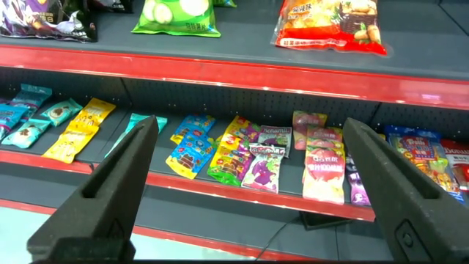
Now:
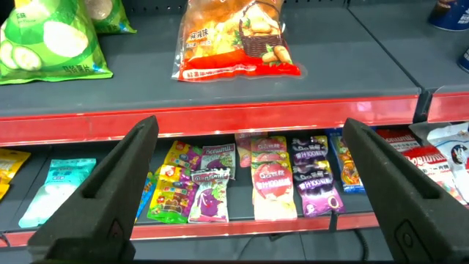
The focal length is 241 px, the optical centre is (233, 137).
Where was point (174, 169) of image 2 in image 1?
[234, 138]
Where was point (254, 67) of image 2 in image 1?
[344, 43]
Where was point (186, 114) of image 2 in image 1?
[282, 71]
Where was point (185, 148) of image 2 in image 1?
[245, 123]
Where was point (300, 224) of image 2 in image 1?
[346, 210]
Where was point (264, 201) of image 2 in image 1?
[314, 181]
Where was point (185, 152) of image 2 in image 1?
[245, 127]
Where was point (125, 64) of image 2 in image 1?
[229, 29]
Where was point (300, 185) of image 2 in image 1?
[351, 175]
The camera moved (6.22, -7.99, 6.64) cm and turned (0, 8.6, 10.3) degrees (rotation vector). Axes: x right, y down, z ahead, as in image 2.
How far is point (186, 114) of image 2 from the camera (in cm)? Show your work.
Match in image 1: (282, 71)
Lens distortion: small
Corrected for the turn = (282, 71) rotated by (0, -8.6, -10.3) degrees = (233, 68)
Parallax in x = 233 - 186 = 47 px
Pixels from centre = 233 - 233 = 0 px
Depth = (focal length · move right - pixels from centre · move ahead) / parallax = (241 · 6.22 - 0 · 6.64) / 47 = (1499.02 - 0) / 47 = 1499.02 / 47 = 31.9 cm
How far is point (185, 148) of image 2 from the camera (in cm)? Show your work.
Match in image 1: (245, 123)
Lens distortion: small
Corrected for the turn = (245, 123) rotated by (0, -8.6, -10.3) degrees = (206, 124)
Parallax in y = 124 - 148 = -24 px
Pixels from centre = 124 - 137 = -13 px
Depth = (focal length · move down - pixels from centre · move ahead) / parallax = (241 · (-7.99) - (-13) · 6.64) / (-24) = (-1925.59 - (-86.32)) / (-24) = -1839.27 / (-24) = 76.6 cm
